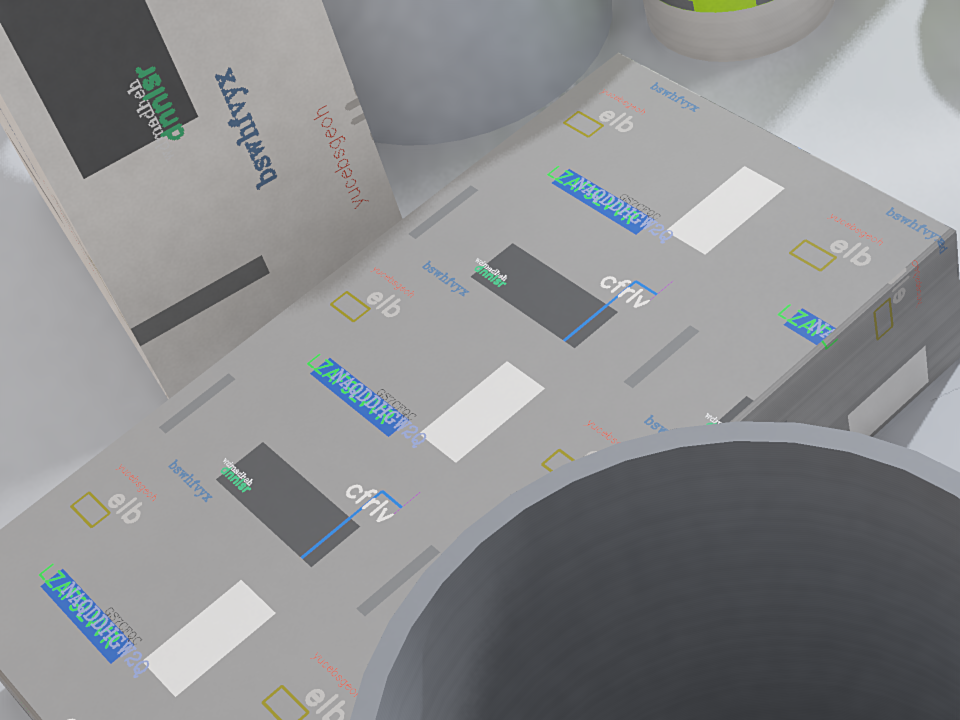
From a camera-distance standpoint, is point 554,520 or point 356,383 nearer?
point 554,520

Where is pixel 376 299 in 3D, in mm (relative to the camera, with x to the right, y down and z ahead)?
(-20, -12, 364)

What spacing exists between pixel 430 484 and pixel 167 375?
92 mm

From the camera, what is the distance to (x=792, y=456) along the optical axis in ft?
0.727

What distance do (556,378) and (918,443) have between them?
7.3cm

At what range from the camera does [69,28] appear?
33.8cm

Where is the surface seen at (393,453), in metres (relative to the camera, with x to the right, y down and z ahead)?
(-0.016, 0.017, 0.336)

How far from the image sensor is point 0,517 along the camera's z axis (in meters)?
0.399

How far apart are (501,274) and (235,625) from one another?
0.289ft

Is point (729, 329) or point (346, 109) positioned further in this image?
point (346, 109)

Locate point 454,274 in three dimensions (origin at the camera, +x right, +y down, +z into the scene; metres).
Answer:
(-0.005, -0.017, 0.363)

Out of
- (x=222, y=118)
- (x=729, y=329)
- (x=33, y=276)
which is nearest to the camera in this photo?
(x=729, y=329)

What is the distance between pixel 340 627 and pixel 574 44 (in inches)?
7.24

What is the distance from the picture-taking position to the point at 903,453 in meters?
0.215

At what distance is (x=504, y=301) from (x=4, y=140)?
19.3cm

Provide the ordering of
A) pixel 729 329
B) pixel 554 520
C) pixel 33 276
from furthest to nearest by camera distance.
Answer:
pixel 33 276 > pixel 729 329 > pixel 554 520

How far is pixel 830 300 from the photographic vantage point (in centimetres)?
33.6

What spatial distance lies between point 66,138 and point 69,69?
0.048ft

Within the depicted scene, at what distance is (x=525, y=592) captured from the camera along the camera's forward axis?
0.231 metres

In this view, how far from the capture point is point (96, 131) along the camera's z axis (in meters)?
0.353

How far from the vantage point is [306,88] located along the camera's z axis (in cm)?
37.1

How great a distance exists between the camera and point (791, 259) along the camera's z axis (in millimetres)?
345

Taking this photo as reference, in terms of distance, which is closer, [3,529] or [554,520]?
[554,520]
